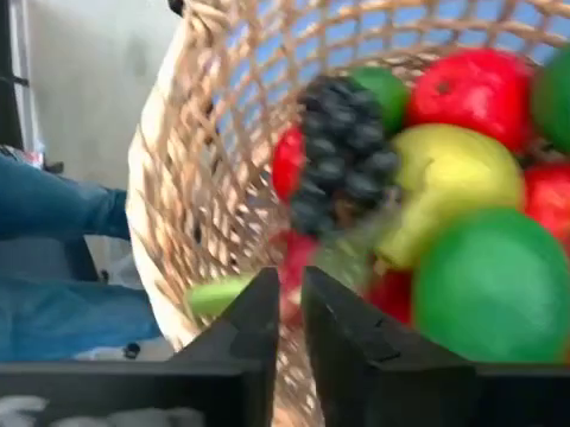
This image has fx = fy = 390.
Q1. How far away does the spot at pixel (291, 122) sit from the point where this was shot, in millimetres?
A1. Roughly 331 millimetres

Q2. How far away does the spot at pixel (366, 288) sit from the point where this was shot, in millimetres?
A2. Roughly 226 millimetres

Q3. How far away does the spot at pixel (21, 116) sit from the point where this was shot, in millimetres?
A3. Roughly 1870 millimetres

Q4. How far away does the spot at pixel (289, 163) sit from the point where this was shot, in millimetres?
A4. Roughly 295 millimetres

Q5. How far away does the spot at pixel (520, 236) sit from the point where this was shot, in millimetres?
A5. Roughly 177 millimetres

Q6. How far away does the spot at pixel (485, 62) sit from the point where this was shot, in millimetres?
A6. Roughly 253 millimetres

